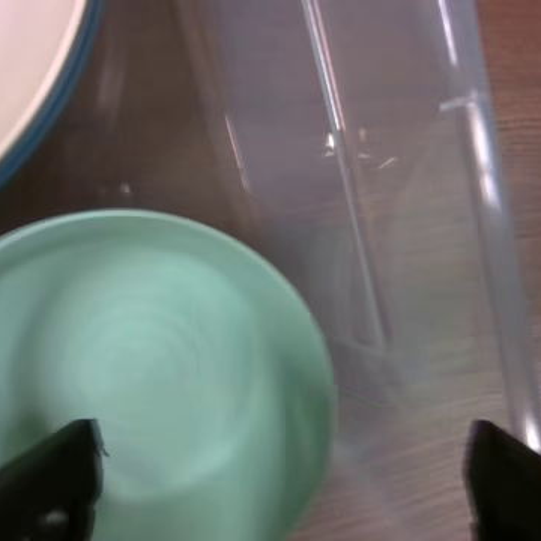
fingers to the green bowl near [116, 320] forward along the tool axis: 7.9 cm.
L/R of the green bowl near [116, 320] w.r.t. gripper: Left.
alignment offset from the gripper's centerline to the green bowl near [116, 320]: Left 6.1 cm / down 2.1 cm.
